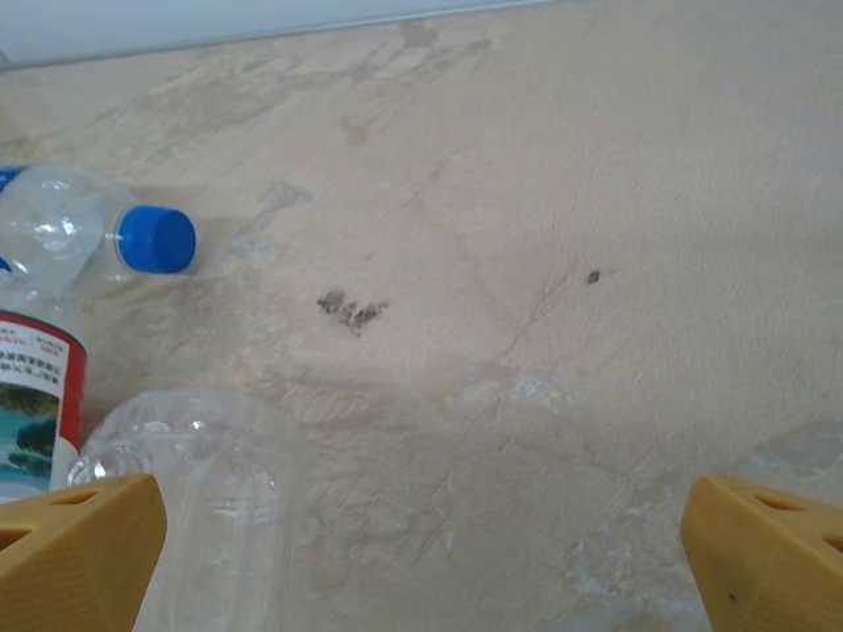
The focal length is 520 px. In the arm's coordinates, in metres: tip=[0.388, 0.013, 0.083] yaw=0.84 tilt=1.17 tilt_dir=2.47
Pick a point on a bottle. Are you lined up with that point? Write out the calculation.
Bottle: at (77, 233)
Going straight down, the gripper lands at: (462, 587)
Offset right in the image: about -0.161 m
Offset up in the image: about 0.139 m
Image right, in the arm's axes = (cos(yaw), sin(yaw)) = (cos(0.84), sin(0.84)) = (0.667, 0.745)
Image up, in the arm's axes = (-sin(yaw), cos(yaw)) = (-0.745, 0.667)
Move = offset right * image right + offset up * image up = -0.161 * (0.667, 0.745) + 0.139 * (-0.745, 0.667) = (-0.211, -0.027) m
Goal = tip + move = (0.388, 0.013) + (-0.211, -0.027) = (0.177, -0.014) m
Distance to move = sqrt((-0.211)^2 + (-0.027)^2) = 0.213 m
Lined up (within 0.02 m)? 0.213 >= 0.02, so no
